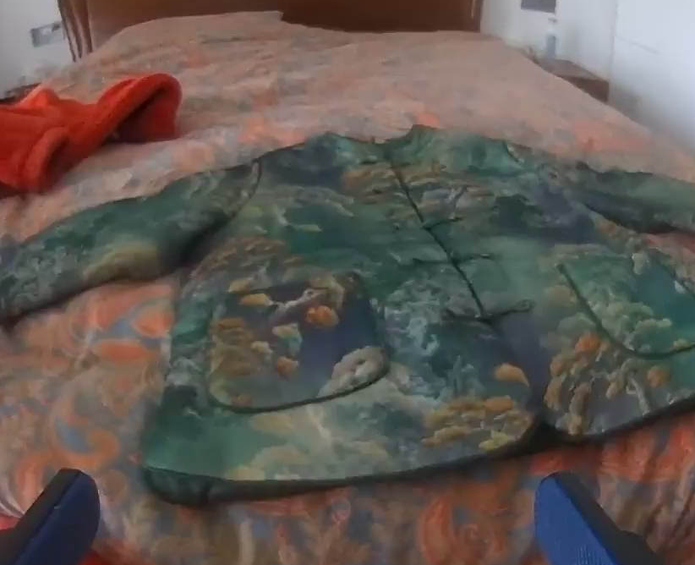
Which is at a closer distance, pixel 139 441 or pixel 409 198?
pixel 139 441

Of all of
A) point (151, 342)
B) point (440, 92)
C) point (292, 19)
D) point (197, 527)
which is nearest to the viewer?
point (197, 527)

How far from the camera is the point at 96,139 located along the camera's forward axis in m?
0.779

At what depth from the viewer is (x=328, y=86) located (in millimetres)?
1162

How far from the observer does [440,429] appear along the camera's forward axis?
1.047 feet

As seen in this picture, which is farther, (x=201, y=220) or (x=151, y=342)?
(x=201, y=220)

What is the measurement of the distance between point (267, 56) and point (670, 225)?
4.133 feet

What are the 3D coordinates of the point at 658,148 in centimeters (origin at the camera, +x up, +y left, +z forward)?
(25.3, -56.6, 80.7)

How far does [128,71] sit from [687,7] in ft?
7.064

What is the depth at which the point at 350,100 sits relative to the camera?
1.049 metres

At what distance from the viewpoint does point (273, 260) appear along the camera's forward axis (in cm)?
48.4

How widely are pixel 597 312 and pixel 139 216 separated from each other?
0.481 m

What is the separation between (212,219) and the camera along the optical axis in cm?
55.1

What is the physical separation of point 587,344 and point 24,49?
245.7 centimetres

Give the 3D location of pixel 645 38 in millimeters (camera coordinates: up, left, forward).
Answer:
(1131, -1364, 1908)

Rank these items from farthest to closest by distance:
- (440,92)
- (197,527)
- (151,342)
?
(440,92) > (151,342) > (197,527)

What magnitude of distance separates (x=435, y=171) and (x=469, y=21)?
163.9 centimetres

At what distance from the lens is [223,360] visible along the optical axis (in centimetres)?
37.2

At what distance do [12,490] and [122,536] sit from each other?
0.088 meters

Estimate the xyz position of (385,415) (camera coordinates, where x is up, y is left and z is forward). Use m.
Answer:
(-0.085, -0.025, 0.328)

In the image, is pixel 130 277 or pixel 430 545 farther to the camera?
pixel 130 277

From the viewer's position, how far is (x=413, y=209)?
587mm

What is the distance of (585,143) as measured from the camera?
2.677 feet
